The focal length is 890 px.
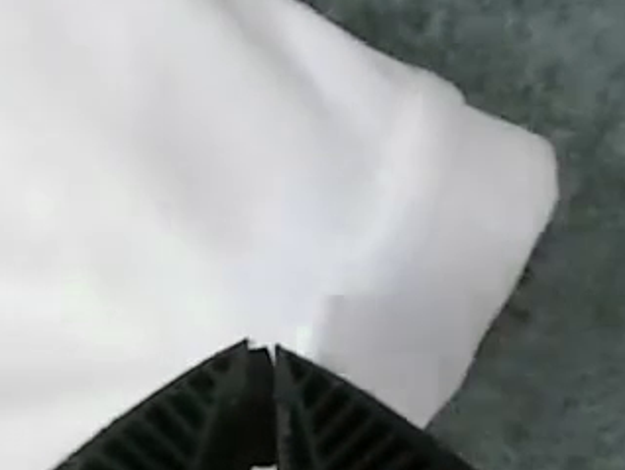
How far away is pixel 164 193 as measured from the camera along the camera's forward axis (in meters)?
0.138

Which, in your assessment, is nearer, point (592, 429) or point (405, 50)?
point (405, 50)

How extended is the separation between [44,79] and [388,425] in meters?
0.074

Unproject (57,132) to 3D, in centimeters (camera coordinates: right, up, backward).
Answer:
(-3.9, 1.6, -13.9)

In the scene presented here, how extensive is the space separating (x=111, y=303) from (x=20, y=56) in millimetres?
41

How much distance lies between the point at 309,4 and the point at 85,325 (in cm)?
6.3

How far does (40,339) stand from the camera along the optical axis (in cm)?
14.9

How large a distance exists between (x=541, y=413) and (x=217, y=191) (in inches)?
2.86

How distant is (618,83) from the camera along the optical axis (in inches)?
5.23

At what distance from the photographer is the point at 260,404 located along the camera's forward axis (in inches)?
4.93

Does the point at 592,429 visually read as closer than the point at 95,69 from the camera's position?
No

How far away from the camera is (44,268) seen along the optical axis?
0.145 meters

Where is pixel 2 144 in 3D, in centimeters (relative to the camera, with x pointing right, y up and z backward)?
(-4.8, 1.4, -14.0)

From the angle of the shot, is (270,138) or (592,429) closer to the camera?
(270,138)

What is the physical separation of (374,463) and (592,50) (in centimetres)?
6.8

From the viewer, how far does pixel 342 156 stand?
13.3cm

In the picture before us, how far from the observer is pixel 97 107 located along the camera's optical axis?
13.8 cm

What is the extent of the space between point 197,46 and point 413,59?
1.26 inches

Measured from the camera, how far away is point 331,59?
13.3 cm

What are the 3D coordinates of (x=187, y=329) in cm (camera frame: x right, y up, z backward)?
(-2.0, -1.5, -14.5)

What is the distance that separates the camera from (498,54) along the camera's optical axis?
5.20 inches
